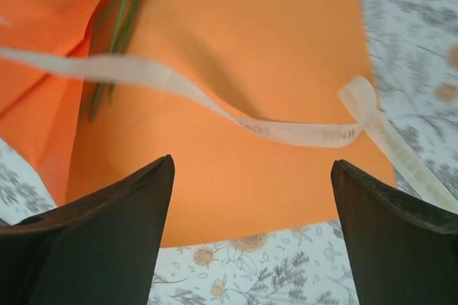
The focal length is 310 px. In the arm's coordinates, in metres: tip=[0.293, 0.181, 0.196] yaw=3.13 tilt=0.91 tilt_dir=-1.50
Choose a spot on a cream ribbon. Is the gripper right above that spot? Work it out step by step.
Cream ribbon: at (128, 70)
Going straight down, the gripper lands at: (271, 150)
Offset right in the picture ≈ -0.159 m
Offset up in the picture ≈ 0.087 m
Picture right, in the arm's axes = (cos(yaw), sin(yaw)) = (cos(3.13), sin(3.13)) = (-1.000, 0.012)
Picture up, in the arm's axes = (-sin(yaw), cos(yaw)) = (-0.012, -1.000)
Move = offset right · picture right + offset up · picture up = -0.159 · (-1.000, 0.012) + 0.087 · (-0.012, -1.000) = (0.158, -0.089) m
New position = tip + move = (0.293, 0.181) + (0.158, -0.089) = (0.451, 0.092) m
Length of the move = √(0.158² + (-0.089)²) = 0.181 m
Lined up (within 0.02 m)? 0.181 ≥ 0.02, so no
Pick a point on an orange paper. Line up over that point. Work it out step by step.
Orange paper: at (255, 17)
Going straight down, the gripper lands at: (271, 150)
Offset right in the picture ≈ -0.019 m
Offset up in the picture ≈ 0.141 m
Picture right, in the arm's axes = (cos(yaw), sin(yaw)) = (cos(3.13), sin(3.13)) = (-1.000, 0.012)
Picture up, in the arm's axes = (-sin(yaw), cos(yaw)) = (-0.012, -1.000)
Move = offset right · picture right + offset up · picture up = -0.019 · (-1.000, 0.012) + 0.141 · (-0.012, -1.000) = (0.017, -0.141) m
New position = tip + move = (0.293, 0.181) + (0.017, -0.141) = (0.310, 0.040) m
Length of the move = √(0.017² + (-0.141)²) = 0.142 m
Lined up before the move (within 0.02 m)? 0.142 ≥ 0.02, so no
